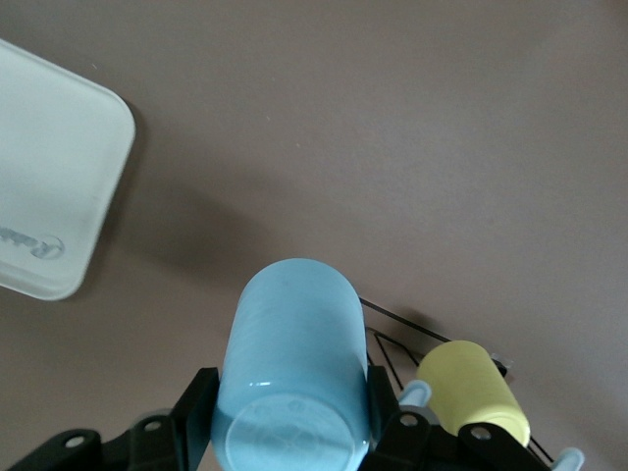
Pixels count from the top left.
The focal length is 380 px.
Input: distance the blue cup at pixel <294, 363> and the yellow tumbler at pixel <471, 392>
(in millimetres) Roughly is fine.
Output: 234 mm
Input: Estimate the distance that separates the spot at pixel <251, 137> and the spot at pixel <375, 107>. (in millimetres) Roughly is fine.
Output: 126 mm
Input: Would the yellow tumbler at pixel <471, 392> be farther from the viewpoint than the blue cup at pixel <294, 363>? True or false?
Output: true
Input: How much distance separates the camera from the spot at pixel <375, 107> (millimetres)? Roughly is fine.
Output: 378 mm
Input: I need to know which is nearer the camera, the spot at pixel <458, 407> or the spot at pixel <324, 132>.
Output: the spot at pixel <458, 407>
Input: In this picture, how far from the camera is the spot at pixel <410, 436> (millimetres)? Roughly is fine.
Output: 105 mm
